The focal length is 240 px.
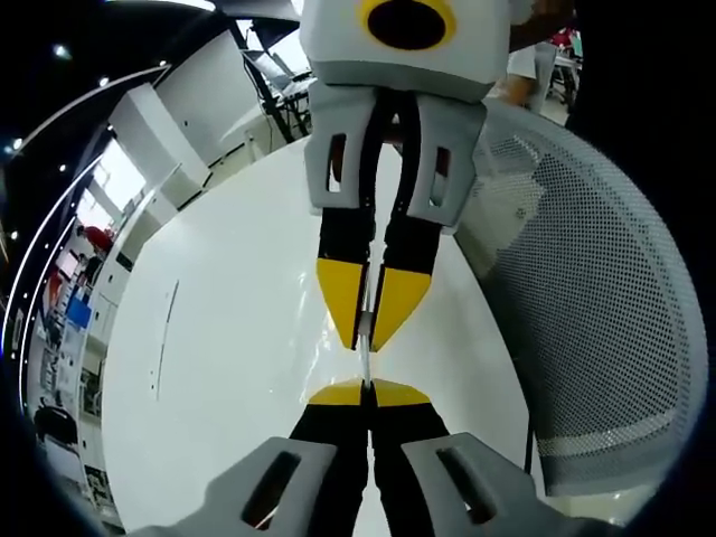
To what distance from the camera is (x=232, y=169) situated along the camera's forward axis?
327.1 cm

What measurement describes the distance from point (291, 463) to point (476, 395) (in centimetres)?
19.3

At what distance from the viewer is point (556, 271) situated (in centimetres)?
17.6

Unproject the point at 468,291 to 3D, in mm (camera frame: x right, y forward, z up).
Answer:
(115, 242, -25)

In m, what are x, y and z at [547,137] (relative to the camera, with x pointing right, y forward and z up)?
(0.181, 0.152, 0.130)

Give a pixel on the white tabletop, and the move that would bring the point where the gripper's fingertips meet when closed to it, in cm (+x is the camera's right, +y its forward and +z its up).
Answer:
(224,336), offset (-21.6, 18.9, -5.5)

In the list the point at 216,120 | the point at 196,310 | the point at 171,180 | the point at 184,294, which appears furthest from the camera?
the point at 216,120

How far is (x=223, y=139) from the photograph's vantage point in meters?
1.732

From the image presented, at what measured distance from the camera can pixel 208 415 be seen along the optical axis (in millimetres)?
239

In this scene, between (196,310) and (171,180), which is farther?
(171,180)

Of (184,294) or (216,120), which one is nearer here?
(184,294)

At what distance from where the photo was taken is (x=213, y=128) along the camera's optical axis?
331.8cm

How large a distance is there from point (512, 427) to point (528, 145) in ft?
0.917

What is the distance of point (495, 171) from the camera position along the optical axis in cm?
23.1

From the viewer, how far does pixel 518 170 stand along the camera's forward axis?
20.1 centimetres

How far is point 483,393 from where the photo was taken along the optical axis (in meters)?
0.179

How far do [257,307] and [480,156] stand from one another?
0.368 m

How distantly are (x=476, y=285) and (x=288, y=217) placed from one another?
1.135 feet
